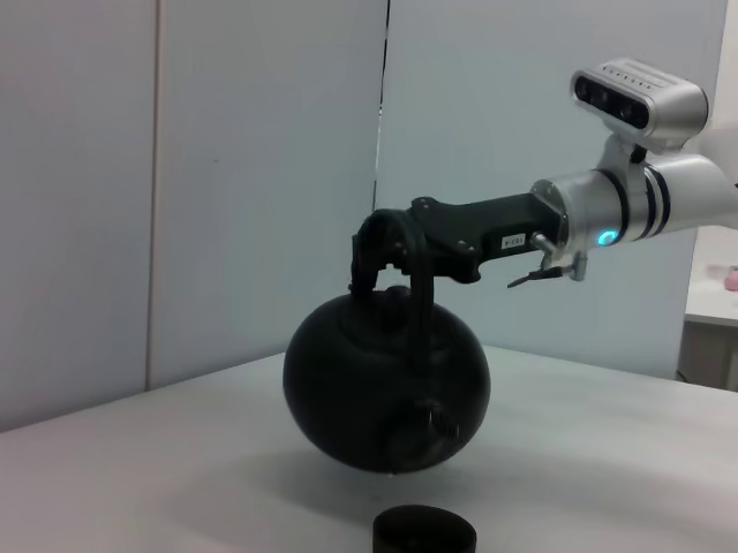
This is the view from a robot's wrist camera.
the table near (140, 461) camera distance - 18.9 inches.
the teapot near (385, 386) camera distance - 15.2 inches.
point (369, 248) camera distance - 16.5 inches.
